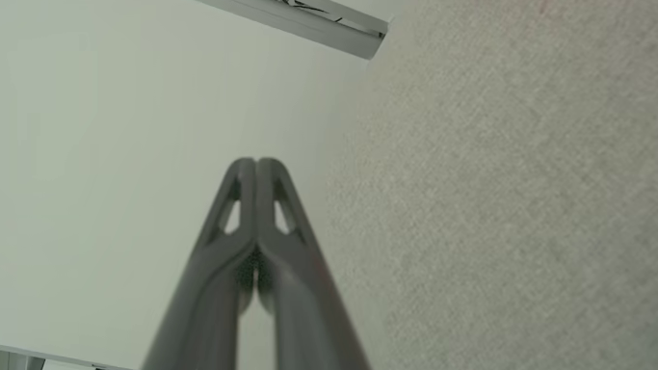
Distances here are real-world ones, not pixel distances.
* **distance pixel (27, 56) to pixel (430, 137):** 66 centimeters
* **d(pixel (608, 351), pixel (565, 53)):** 12 centimeters
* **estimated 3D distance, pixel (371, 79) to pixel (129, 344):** 103 centimeters
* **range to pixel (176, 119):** 77 centimeters
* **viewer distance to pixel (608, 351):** 17 centimeters
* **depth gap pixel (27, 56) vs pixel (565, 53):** 45 centimeters
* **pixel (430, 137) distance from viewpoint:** 29 centimeters
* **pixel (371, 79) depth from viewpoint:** 42 centimeters
